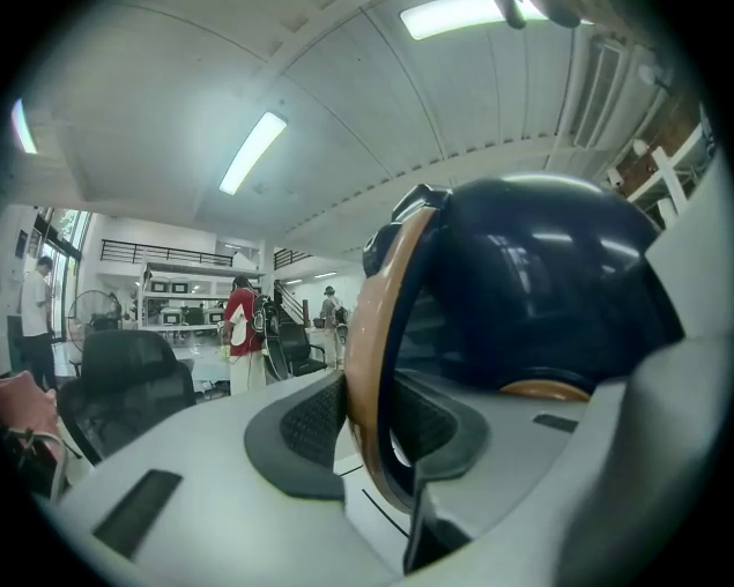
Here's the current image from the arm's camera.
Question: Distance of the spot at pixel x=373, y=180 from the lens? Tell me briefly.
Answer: Looks like 2.2 m.

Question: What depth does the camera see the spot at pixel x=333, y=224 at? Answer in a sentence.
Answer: It's roughly 3.4 m from the lens.

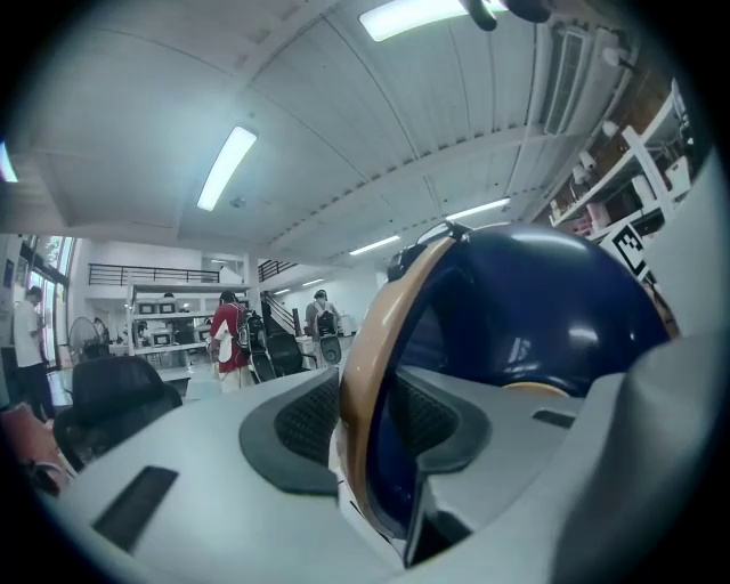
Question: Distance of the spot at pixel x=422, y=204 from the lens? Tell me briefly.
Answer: Looks like 3.0 m.

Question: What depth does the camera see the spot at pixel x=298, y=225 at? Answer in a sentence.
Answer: It's roughly 3.0 m from the lens.

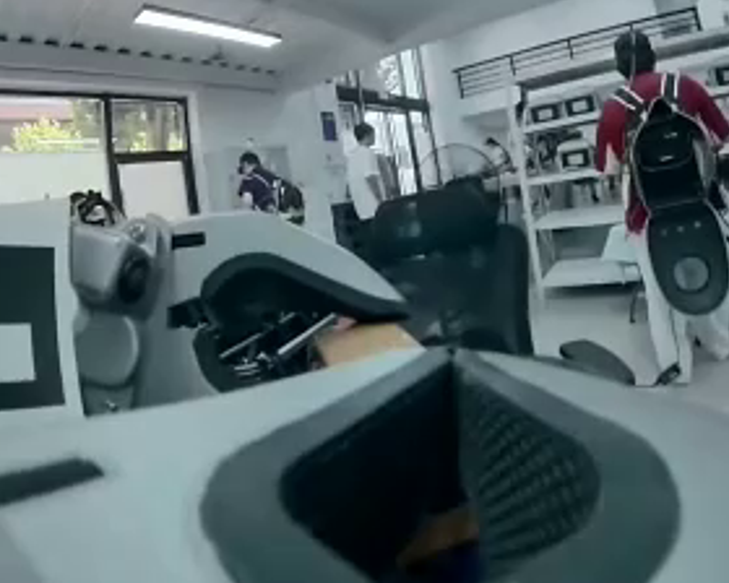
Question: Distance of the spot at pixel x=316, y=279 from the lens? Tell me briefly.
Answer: Looks like 0.2 m.

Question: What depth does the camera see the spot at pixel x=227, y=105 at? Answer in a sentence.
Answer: It's roughly 4.2 m from the lens.

